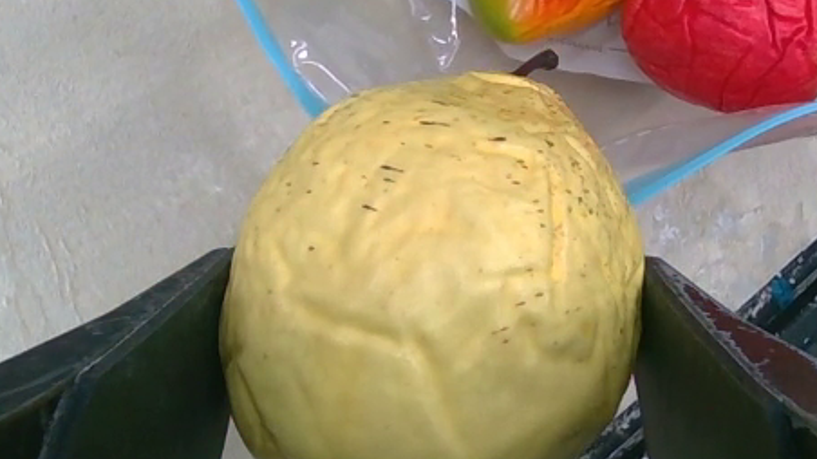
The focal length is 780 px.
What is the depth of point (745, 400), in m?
0.084
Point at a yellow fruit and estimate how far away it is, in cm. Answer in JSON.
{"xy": [427, 338], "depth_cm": 10.6}
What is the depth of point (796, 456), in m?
0.072
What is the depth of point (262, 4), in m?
0.244
